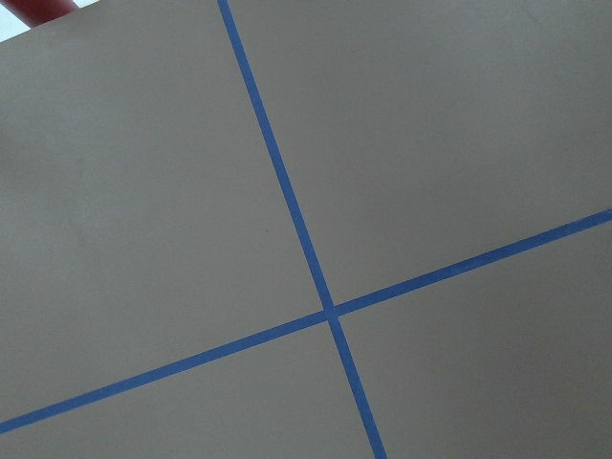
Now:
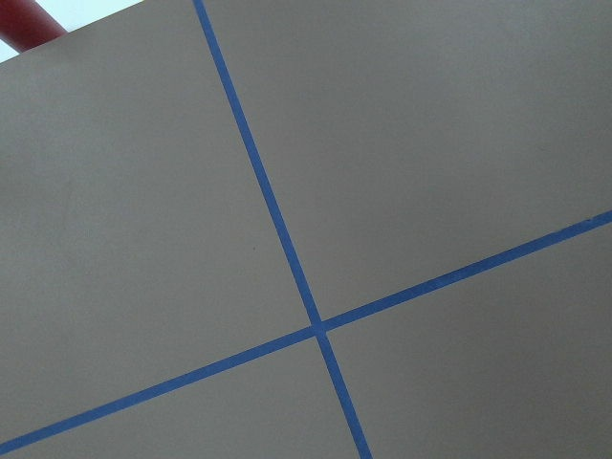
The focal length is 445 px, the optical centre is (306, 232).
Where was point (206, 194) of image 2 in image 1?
[219, 175]
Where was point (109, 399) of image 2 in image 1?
[117, 379]
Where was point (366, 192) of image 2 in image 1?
[383, 176]
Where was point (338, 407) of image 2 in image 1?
[349, 393]
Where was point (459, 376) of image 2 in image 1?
[473, 365]
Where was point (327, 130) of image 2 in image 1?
[344, 112]
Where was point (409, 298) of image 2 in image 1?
[424, 285]
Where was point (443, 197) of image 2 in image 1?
[461, 183]
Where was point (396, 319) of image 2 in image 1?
[410, 306]
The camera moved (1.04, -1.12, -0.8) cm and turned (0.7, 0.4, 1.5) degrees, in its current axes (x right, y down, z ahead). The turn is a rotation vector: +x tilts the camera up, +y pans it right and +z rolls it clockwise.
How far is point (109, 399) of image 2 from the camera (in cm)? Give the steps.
Same point in image 1: (117, 379)
Lens distortion: small
With the camera's turn undone = (117, 379) rotated by (-0.7, -0.4, -1.5) degrees = (117, 390)
Parallax in y = 390 - 399 = -9 px, too small to triangulate
Depth ≈ 43.2 cm
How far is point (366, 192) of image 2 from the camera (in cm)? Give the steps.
Same point in image 1: (383, 176)
Lens distortion: small
With the camera's turn undone = (383, 176) rotated by (-0.7, -0.4, -1.5) degrees = (378, 180)
Parallax in x = 378 - 366 = 12 px
Pixels from centre = 378 - 306 = 72 px
Depth = (focal length * move right - pixels from centre * move ahead) / parallax = (445 * 1.04 - 72 * (-0.8)) / 12 = (462.8 - (-57.6)) / 12 = 520.4 / 12 = 43.4 cm
